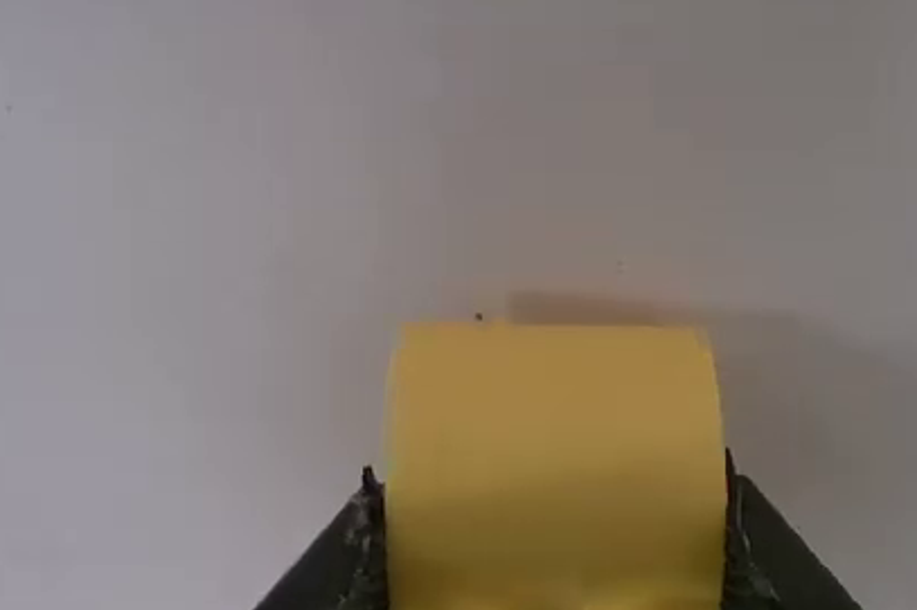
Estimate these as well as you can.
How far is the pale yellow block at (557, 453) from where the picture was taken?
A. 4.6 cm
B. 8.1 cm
B.
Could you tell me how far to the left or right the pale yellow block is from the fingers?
Right 0.2 cm.
